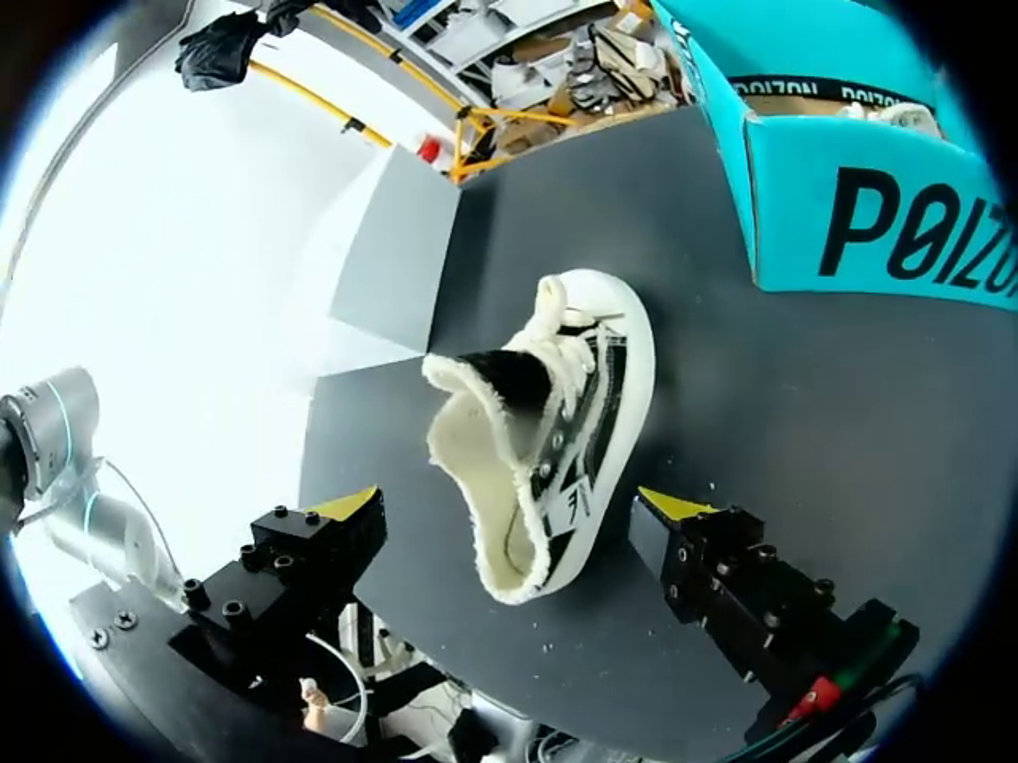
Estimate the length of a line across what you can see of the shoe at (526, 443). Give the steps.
Real span ≈ 15.3 cm
Opposite edges: (449, 476), (651, 392)
Span in pixels = sqrt((651 - 449)^2 + (476 - 392)^2) = 219 px
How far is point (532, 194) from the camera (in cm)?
38.0
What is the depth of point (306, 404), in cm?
139.4
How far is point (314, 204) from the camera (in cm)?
130.9
